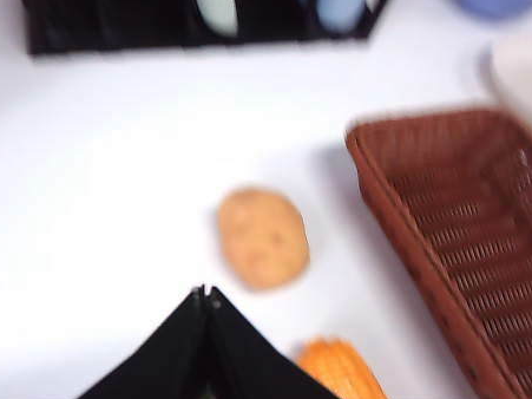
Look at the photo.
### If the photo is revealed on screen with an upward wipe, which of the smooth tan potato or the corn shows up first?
the corn

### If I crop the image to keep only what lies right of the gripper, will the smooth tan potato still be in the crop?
yes

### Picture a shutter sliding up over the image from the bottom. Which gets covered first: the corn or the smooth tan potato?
the corn

